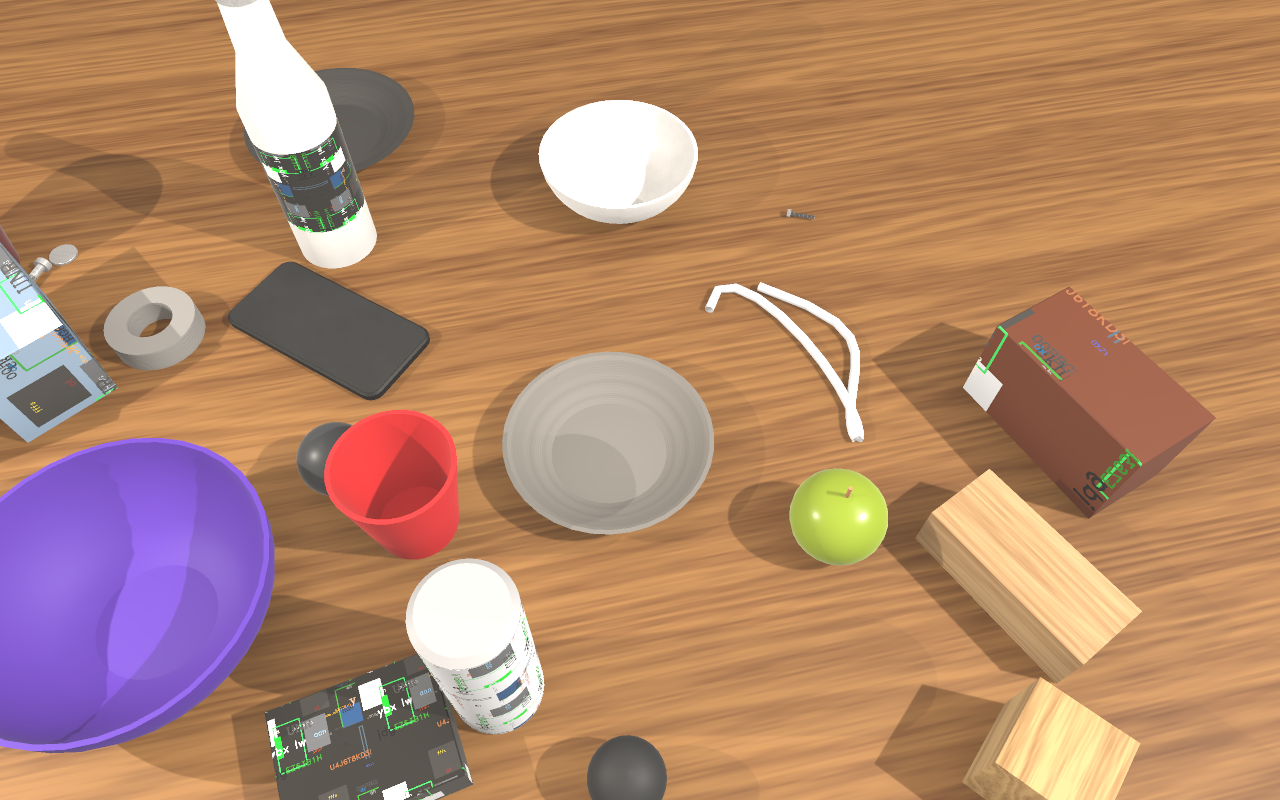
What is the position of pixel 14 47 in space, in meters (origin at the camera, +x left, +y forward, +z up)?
(0.600, 0.846, 0.338)

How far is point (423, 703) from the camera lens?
1.589 feet

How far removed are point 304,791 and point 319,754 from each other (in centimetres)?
1.9

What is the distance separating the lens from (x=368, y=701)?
0.485 m

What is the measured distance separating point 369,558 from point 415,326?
0.180m

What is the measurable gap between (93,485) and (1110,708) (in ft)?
2.033

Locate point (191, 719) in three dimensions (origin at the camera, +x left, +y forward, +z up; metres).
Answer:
(0.258, 0.506, -0.184)

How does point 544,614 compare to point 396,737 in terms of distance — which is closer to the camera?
point 396,737

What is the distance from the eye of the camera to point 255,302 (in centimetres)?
66.4

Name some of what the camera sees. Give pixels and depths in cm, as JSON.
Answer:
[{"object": "bowl", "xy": [125, 591], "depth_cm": 54.4}, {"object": "cube", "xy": [1050, 751], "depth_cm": 44.7}]

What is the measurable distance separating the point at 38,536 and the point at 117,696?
0.355 ft

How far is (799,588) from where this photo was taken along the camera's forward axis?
21.70 inches

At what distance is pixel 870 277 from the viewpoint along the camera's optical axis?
0.692 m

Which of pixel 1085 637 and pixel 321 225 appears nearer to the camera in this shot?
pixel 1085 637

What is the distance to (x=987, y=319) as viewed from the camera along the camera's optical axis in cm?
66.9

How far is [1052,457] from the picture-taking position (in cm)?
58.2

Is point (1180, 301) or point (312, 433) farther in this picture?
point (1180, 301)

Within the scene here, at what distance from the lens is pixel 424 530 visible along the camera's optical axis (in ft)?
1.702
